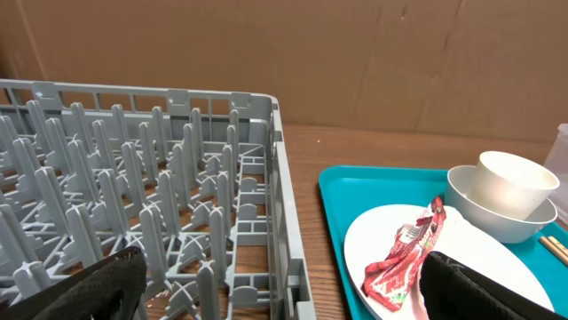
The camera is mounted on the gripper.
Question: Suppose a sheet of paper hides the photo's right half. Would most of the white bowl at (511, 230) be hidden?
[1] yes [2] no
Answer: [1] yes

Question: Counting everything to the gripper's left as seen by the camera, is the pale round cup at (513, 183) one of the things counted?
[1] no [2] yes
Answer: [1] no

